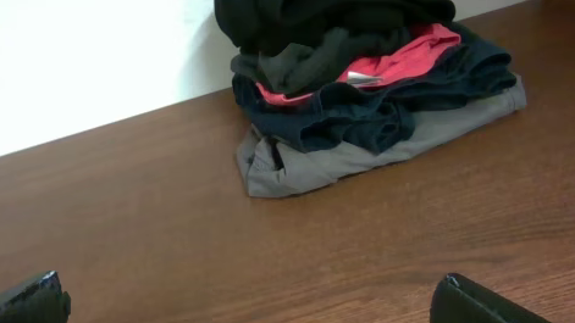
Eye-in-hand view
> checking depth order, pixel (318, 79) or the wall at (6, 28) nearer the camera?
Pixel (318, 79) is closer to the camera.
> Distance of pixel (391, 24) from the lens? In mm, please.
About 392mm.
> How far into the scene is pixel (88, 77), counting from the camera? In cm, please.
Its depth is about 55.4cm.
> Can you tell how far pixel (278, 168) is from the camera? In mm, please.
Roughly 375mm.
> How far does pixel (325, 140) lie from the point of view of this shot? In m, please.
Pixel (325, 140) sits about 0.376m away.
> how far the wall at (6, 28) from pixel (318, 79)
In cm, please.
It's about 43.5cm.
